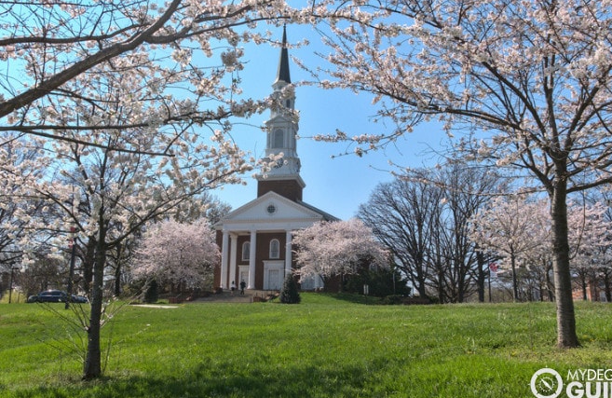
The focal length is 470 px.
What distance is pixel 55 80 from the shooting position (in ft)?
12.9

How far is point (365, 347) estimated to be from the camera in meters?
7.25

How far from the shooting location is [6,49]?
5159 millimetres

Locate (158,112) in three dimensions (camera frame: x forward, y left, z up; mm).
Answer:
(4752, 1518, 893)

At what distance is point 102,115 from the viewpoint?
217 inches

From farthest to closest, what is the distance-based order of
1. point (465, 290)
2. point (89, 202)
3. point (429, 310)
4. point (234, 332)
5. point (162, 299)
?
point (465, 290)
point (162, 299)
point (429, 310)
point (234, 332)
point (89, 202)

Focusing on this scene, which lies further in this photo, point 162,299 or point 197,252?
point 197,252

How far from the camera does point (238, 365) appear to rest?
6595mm

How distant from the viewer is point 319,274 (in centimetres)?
3817

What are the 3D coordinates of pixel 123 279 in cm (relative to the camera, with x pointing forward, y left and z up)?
(4106, 1614, -707)

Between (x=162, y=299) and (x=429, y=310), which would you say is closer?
(x=429, y=310)

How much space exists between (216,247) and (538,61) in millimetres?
38034

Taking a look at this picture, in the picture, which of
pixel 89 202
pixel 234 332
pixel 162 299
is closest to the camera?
pixel 89 202

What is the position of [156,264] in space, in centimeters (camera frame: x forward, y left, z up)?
(3541, 1136, -496)

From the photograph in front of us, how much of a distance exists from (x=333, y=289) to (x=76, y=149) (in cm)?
3409

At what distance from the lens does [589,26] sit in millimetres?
4979

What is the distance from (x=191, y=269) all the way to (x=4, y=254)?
14473 mm

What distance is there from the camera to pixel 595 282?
3892 cm

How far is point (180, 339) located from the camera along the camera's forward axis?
9.56m

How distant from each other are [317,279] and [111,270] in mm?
33860

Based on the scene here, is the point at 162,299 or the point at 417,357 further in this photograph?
the point at 162,299

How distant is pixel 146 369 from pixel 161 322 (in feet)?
23.0

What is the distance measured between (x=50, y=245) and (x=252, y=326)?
5002 mm
